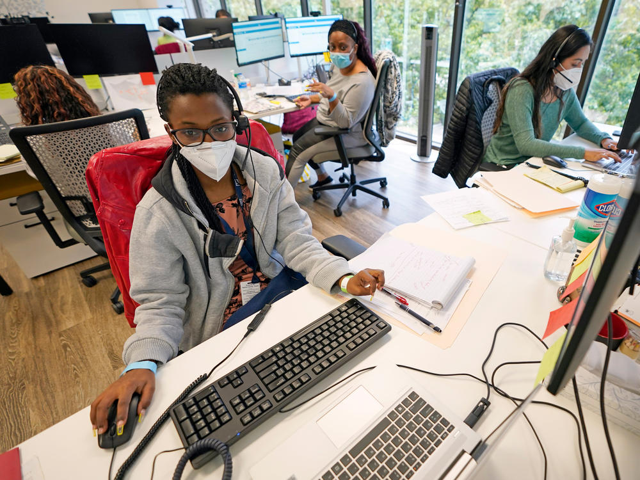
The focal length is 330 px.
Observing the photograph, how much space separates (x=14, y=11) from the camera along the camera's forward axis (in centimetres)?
449

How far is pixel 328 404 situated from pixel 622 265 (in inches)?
18.8

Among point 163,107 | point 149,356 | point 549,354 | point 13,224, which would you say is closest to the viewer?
point 549,354

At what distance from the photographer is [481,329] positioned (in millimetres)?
729

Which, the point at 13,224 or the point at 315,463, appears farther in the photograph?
the point at 13,224

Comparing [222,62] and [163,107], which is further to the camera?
[222,62]

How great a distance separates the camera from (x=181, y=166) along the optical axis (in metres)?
0.90

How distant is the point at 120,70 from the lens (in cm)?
239

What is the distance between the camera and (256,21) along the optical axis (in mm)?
2812

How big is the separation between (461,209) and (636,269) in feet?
2.20

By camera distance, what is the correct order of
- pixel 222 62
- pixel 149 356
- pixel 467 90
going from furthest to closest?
1. pixel 222 62
2. pixel 467 90
3. pixel 149 356

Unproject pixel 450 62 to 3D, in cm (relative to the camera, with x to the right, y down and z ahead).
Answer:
(118, -161, 303)

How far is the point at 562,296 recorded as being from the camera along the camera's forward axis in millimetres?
732

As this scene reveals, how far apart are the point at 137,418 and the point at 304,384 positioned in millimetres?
299

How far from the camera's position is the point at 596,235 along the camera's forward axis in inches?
36.1

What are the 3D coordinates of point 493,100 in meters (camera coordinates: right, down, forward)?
(0.91, -0.73, 1.75)

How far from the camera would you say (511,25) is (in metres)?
2.58

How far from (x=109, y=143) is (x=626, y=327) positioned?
1.76 meters

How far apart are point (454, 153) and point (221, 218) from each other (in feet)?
4.69

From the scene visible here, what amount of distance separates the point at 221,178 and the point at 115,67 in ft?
6.83

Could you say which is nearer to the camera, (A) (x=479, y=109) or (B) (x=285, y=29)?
(A) (x=479, y=109)

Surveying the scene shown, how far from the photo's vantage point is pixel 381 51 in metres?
2.31

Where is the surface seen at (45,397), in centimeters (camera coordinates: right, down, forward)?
(-119, 68, 145)
